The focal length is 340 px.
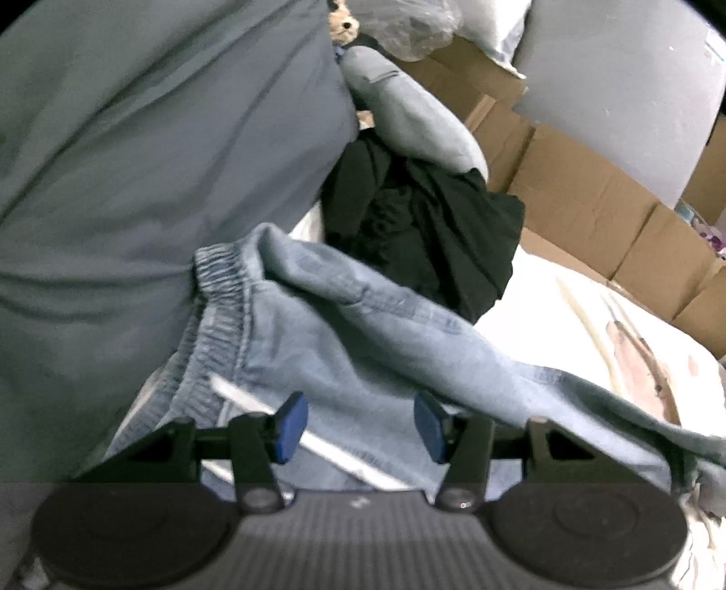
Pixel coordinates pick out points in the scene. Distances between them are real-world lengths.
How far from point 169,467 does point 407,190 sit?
366 mm

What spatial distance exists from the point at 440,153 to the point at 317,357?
0.902 ft

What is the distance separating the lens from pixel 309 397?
0.825 feet

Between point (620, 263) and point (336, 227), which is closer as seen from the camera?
point (336, 227)

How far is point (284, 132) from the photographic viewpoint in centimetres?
27.1

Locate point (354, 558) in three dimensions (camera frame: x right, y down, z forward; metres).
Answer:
(-0.001, 0.039, 0.042)

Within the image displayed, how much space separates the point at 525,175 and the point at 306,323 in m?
0.545

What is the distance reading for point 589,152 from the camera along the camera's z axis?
466 millimetres

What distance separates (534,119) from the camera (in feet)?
1.727

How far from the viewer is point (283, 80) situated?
0.833ft

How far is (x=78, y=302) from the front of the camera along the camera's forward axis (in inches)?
6.62

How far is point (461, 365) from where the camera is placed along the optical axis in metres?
0.235

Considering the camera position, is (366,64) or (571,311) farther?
(571,311)

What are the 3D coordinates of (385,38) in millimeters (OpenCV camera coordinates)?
(39, -452, 415)

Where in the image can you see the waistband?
(218, 318)

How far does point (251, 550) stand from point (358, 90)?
0.422m

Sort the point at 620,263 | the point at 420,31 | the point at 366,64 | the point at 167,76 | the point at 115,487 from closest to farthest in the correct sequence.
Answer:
1. the point at 115,487
2. the point at 167,76
3. the point at 366,64
4. the point at 420,31
5. the point at 620,263

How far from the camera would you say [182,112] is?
19.9cm
